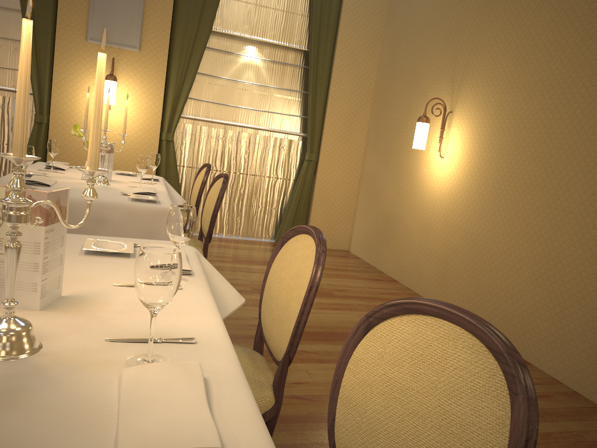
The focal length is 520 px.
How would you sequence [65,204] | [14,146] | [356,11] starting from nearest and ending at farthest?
[14,146] → [65,204] → [356,11]

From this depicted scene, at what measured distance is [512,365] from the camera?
85 centimetres

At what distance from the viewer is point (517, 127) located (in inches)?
150

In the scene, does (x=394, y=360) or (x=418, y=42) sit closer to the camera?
(x=394, y=360)

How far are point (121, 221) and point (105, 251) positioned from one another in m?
1.26

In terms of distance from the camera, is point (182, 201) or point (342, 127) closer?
point (182, 201)

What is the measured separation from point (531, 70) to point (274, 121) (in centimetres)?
312

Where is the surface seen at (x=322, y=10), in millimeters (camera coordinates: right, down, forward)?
(274, -2416, 5846)

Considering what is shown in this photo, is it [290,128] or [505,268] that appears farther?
[290,128]

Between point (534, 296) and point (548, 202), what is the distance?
0.63 meters

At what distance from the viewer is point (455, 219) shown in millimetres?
4423

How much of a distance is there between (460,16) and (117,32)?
3.35 meters

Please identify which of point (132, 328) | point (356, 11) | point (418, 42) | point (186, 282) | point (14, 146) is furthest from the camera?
point (356, 11)

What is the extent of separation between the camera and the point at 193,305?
1362mm

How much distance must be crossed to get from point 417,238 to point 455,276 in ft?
2.35

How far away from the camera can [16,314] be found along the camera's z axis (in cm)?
114

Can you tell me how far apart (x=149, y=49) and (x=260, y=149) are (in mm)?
1624

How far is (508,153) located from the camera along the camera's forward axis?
12.7 ft

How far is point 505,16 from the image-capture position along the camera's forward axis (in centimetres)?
404

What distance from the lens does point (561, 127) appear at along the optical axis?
3.41 meters

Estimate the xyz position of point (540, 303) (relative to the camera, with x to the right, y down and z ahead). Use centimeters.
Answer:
(161, 53, 344)

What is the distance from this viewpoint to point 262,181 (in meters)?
6.19

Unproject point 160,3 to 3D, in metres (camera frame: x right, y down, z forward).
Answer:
(-1.42, -2.28, 5.33)
